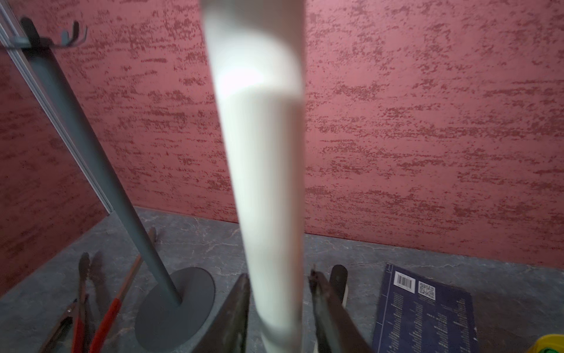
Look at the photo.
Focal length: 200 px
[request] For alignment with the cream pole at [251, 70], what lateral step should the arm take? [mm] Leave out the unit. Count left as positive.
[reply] 6
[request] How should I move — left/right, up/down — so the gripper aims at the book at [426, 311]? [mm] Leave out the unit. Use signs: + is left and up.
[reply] -247, -256
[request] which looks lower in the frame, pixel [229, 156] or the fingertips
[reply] the fingertips
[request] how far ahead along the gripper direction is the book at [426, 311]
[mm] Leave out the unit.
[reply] 140
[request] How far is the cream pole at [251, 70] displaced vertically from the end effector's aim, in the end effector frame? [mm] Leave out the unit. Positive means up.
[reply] 87
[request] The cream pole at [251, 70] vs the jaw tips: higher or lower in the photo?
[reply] higher
